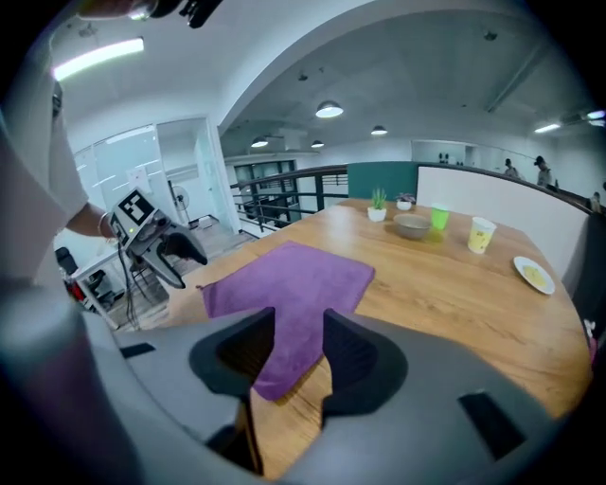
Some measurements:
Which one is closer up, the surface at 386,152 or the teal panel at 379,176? teal panel at 379,176
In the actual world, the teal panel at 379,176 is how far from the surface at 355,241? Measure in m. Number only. 0.59
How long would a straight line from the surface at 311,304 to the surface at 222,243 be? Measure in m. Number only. 2.74
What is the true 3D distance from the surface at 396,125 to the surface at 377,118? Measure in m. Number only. 0.66
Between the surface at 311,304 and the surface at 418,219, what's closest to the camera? surface at 311,304
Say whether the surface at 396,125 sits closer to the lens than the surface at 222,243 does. nope
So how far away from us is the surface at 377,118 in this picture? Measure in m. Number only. 3.52
